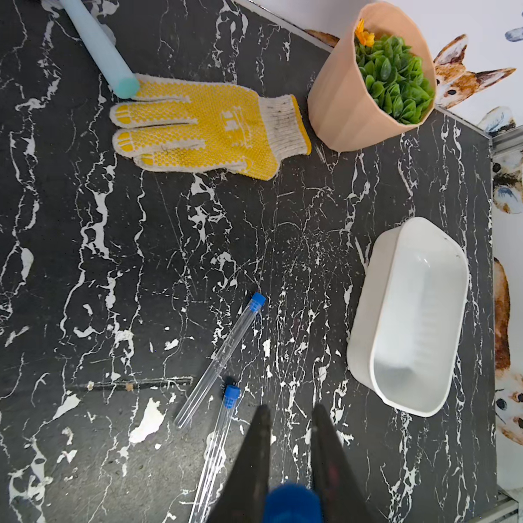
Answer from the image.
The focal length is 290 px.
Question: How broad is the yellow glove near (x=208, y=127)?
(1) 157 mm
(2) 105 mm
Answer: (2) 105 mm

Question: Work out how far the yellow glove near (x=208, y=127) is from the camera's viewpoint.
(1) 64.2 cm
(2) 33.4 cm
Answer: (2) 33.4 cm

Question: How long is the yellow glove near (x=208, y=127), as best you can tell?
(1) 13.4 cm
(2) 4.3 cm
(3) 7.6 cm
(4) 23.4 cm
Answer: (4) 23.4 cm

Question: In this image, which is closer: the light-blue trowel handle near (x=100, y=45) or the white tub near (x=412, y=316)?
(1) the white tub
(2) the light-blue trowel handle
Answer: (2) the light-blue trowel handle

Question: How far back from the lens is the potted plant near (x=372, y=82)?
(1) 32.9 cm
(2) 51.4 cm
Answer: (1) 32.9 cm

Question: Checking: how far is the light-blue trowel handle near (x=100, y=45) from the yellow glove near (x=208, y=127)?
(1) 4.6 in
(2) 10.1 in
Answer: (1) 4.6 in

